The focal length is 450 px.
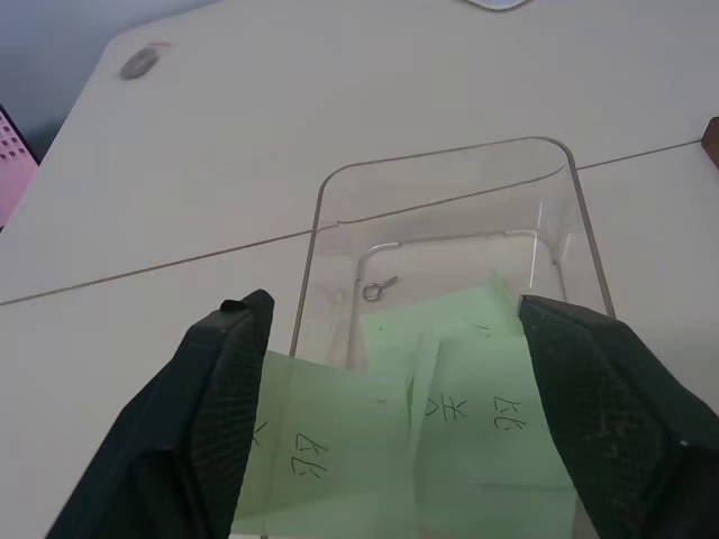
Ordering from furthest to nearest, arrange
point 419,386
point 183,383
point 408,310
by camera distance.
point 408,310 > point 419,386 > point 183,383

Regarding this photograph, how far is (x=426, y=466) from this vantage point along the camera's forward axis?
0.137m

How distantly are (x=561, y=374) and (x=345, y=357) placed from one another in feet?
0.434

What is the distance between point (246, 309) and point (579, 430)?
6.5 centimetres

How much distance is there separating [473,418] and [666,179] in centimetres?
16.2

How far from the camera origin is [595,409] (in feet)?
0.232

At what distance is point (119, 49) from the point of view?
0.549 metres

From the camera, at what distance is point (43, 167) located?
42.0cm

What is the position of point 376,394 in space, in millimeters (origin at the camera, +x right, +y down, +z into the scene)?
(6, 41, 149)

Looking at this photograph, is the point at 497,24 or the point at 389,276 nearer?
the point at 389,276

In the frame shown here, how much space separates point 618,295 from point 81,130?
49.3 centimetres

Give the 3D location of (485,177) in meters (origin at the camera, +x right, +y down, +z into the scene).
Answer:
(0.070, -0.053, 0.248)

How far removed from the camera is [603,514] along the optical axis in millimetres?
70

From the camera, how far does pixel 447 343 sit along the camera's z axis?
0.166m

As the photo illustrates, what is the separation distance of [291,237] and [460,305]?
11.7cm

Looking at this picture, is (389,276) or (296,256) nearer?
(389,276)

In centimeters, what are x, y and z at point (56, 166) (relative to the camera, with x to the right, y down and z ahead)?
(-28.7, -10.0, 41.3)

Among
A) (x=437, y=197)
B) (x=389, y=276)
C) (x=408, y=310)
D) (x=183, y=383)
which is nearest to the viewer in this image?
(x=183, y=383)

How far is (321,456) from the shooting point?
0.120 metres

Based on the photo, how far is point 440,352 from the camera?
16.4cm

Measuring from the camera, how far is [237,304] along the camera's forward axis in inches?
3.59

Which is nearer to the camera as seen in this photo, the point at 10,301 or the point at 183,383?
the point at 183,383

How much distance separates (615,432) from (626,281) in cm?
14.8
